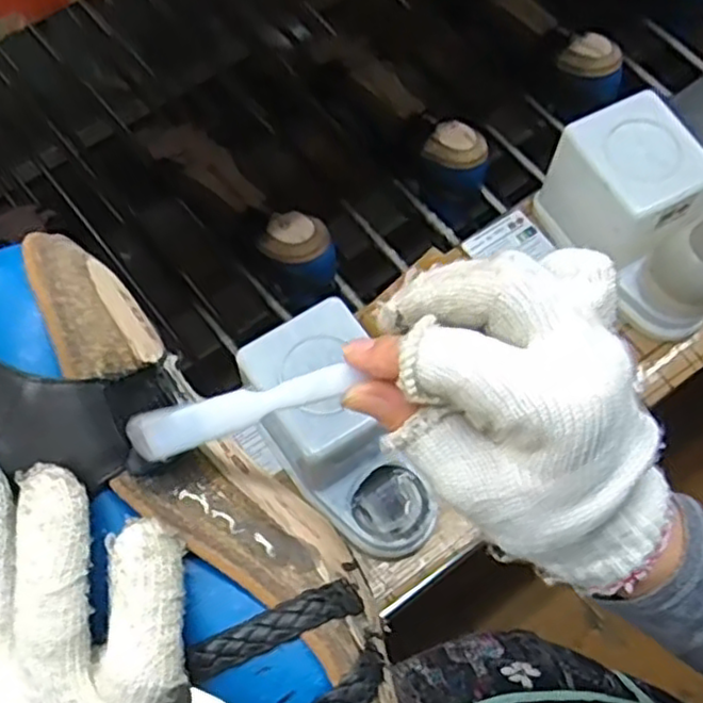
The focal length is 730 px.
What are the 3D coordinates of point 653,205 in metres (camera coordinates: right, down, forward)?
(0.252, -0.116, 0.637)

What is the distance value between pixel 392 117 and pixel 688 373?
1.302 feet

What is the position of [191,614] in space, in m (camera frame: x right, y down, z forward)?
(-0.053, 0.086, 0.229)

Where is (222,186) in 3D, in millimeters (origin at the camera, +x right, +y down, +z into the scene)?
(-124, -151, 750)

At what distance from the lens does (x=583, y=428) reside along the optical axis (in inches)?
8.93

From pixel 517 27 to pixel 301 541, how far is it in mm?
783

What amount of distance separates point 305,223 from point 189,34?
552 mm

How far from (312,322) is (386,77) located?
1.141 ft

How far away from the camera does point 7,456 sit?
0.756 ft

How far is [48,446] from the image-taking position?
0.230m

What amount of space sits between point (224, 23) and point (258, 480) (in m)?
0.995

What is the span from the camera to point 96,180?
1258mm

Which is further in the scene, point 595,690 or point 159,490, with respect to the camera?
point 595,690

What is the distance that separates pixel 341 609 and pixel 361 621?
15 millimetres

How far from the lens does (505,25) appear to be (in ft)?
2.945

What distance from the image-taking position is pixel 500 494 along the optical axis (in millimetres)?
248

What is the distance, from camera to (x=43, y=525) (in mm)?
215

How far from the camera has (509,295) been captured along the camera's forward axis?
23.5 cm

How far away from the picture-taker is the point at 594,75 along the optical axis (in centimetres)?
82.9
